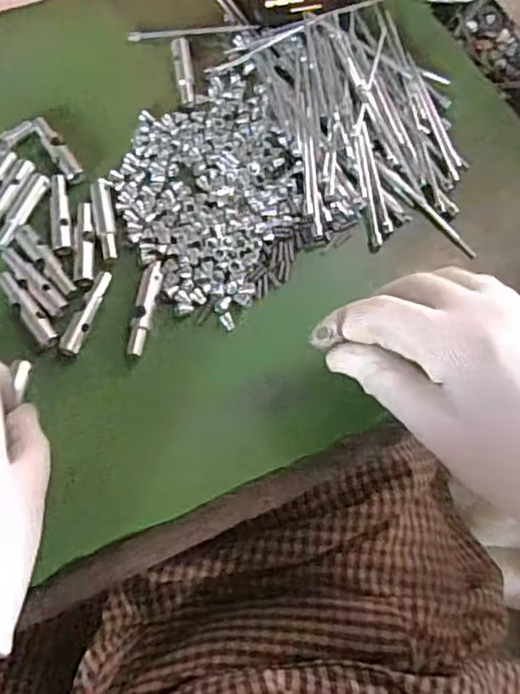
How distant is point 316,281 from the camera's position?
370mm

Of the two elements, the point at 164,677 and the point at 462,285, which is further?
the point at 164,677

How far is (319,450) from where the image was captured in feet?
1.121

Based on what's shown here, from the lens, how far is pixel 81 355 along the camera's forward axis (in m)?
0.337

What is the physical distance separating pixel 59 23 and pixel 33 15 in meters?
0.018

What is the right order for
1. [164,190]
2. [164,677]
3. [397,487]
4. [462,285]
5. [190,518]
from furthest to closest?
1. [397,487]
2. [164,677]
3. [164,190]
4. [190,518]
5. [462,285]

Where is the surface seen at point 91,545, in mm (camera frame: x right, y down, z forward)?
(-82, 95, 305)

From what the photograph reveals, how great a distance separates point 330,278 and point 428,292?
9.1cm

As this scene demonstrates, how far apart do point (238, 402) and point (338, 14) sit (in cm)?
27.9

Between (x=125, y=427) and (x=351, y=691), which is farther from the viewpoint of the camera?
(x=351, y=691)

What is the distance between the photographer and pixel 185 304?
1.166 ft

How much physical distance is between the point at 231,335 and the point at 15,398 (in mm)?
121

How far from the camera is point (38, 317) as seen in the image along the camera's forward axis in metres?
0.336

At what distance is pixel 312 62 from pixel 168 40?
0.098m

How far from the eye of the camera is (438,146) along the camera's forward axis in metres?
0.403

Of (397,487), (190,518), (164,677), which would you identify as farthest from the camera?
(397,487)

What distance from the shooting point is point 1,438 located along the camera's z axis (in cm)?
27.0

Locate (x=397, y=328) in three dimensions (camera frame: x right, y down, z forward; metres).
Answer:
(0.058, -0.009, 0.277)

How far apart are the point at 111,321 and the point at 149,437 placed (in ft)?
0.222

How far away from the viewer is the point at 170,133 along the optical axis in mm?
388

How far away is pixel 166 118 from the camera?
392 mm

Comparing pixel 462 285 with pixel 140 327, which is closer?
pixel 462 285

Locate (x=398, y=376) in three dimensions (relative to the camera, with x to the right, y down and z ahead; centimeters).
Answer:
(6.0, 1.2, 28.5)
